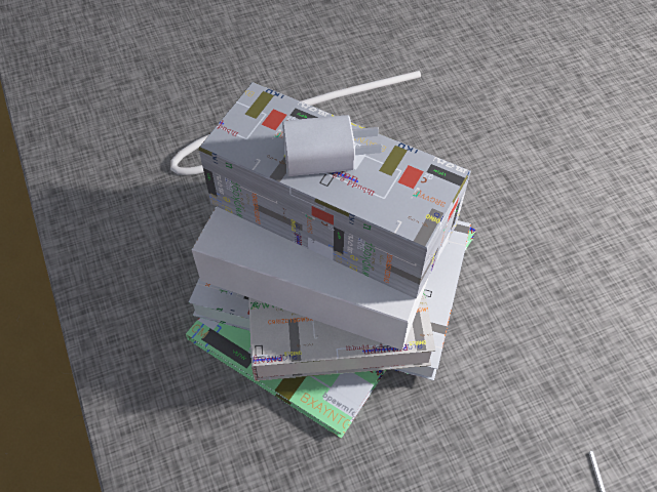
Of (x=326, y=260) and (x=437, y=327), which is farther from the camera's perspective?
(x=437, y=327)

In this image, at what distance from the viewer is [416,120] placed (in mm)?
661

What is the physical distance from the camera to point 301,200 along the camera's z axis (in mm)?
432

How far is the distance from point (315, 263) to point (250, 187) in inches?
2.51

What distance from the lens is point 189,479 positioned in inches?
19.48

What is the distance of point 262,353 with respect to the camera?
48.2 centimetres

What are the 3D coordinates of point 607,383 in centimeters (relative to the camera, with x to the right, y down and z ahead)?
(19.8, 9.8, 53.1)

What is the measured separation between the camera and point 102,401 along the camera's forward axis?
523 mm

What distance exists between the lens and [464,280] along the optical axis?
57.6 cm

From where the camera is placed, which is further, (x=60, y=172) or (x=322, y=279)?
(x=60, y=172)

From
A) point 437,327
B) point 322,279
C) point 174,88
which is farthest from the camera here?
point 174,88

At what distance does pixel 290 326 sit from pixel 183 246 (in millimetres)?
144

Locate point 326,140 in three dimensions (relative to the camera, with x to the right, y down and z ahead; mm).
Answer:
(-1, -59, 415)

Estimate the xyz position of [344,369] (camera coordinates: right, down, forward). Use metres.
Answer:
(0.011, 0.083, 0.501)

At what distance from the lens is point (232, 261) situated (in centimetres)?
46.9

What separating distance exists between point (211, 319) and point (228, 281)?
0.062m

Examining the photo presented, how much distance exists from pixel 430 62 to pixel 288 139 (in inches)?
12.91

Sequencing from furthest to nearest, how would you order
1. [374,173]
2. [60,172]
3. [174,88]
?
[174,88]
[60,172]
[374,173]

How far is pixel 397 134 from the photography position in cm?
65.3

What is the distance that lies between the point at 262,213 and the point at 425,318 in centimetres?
12.9

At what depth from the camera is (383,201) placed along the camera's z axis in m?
0.422

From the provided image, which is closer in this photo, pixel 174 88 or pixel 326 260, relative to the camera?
pixel 326 260

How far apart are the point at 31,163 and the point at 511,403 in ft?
1.430
